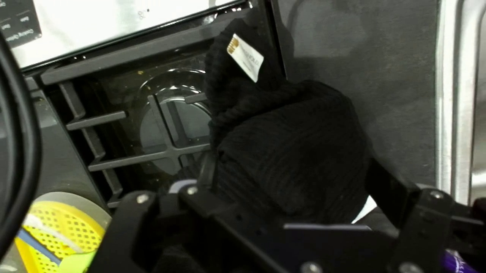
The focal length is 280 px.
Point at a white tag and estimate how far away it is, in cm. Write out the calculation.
Pixel: (248, 58)
Endpoints: (230, 41), (259, 69)
Size in pixels = sqrt((259 - 230)^2 + (69 - 41)^2) = 40 px
Actual size ≈ 3.8 cm
Depth = focal length * actual size / size in pixels = 280 * 3.8 / 40 = 26.6 cm
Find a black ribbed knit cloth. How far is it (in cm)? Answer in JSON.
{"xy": [289, 140], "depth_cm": 23.0}
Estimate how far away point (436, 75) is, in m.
0.352
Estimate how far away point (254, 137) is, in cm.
23.4
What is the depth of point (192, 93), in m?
0.342
